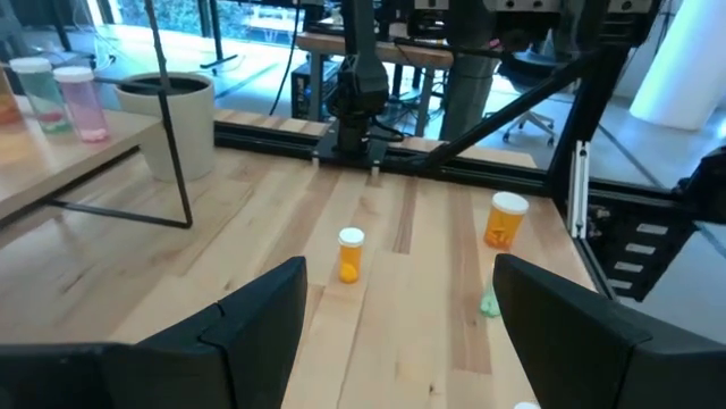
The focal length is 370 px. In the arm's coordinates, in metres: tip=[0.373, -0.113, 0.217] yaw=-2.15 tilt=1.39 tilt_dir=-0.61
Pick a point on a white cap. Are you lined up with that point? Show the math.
White cap: pixel (507, 200)
Spot straight below the gripper: below the picture
Gap right in the picture: about 0.192 m
Gap up in the picture: about 0.333 m
Picture right, in the arm's axes = (cos(yaw), sin(yaw)) = (cos(-2.15), sin(-2.15)) = (-0.547, -0.837)
Picture up, in the arm's axes = (-sin(yaw), cos(yaw)) = (0.837, -0.547)
Move = gap right * picture right + gap up * picture up = 0.192 * (-0.547, -0.837) + 0.333 * (0.837, -0.547) = (0.174, -0.343) m
Goal = tip + move = (0.373, -0.113) + (0.174, -0.343) = (0.547, -0.456) m
Length of the move = sqrt(0.174^2 + (-0.343)^2) = 0.385 m
Lined up (within 0.02 m)? 0.385 >= 0.02, so no
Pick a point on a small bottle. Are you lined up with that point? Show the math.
Small bottle: pixel (74, 77)
Spot straight below the gripper: below the picture
Gap right in the picture: about -0.260 m
Gap up in the picture: about 0.240 m
Picture right, in the arm's axes = (cos(yaw), sin(yaw)) = (cos(-2.15), sin(-2.15)) = (-0.547, -0.837)
Picture up, in the arm's axes = (-sin(yaw), cos(yaw)) = (0.837, -0.547)
Move = gap right * picture right + gap up * picture up = -0.260 * (-0.547, -0.837) + 0.240 * (0.837, -0.547) = (0.343, 0.086) m
Goal = tip + move = (0.373, -0.113) + (0.343, 0.086) = (0.716, -0.027) m
Length of the move = sqrt(0.343^2 + 0.086^2) = 0.354 m
Lined up (within 0.02 m)? 0.354 >= 0.02, so no
